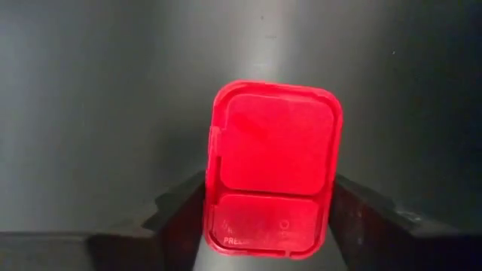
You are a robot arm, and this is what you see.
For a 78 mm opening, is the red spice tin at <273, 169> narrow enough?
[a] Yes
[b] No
[a] Yes
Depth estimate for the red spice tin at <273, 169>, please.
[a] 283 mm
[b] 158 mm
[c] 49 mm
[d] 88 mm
[d] 88 mm
